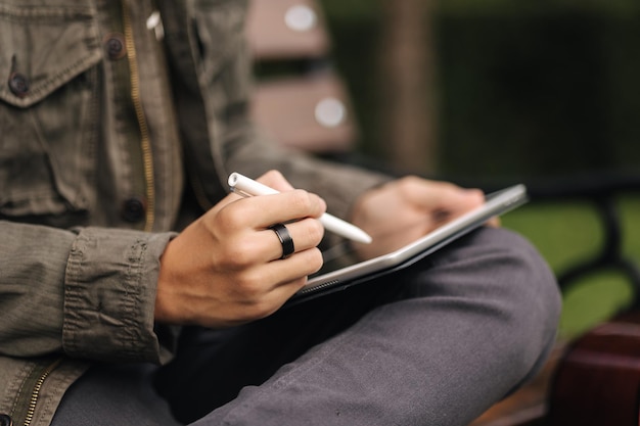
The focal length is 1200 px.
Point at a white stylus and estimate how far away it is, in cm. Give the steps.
Location: (325, 219)
Edges: (229, 178), (371, 240)
Size in pixels = √((371 − 229)² + (240 − 178)²) = 155 px
True size ≈ 10.8 cm
Distance = focal length × true size / size in pixels = 1200 × 10.8 / 155 = 83.6 cm
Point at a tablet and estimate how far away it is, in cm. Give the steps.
Location: (412, 248)
Edges: (289, 301), (524, 195)
Size in pixels = √((524 − 289)² + (301 − 195)²) = 258 px
True size ≈ 17.1 cm
Distance = focal length × true size / size in pixels = 1200 × 17.1 / 258 = 79.5 cm
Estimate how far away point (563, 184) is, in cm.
119.1
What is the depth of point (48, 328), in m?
0.784
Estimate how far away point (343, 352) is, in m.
0.775
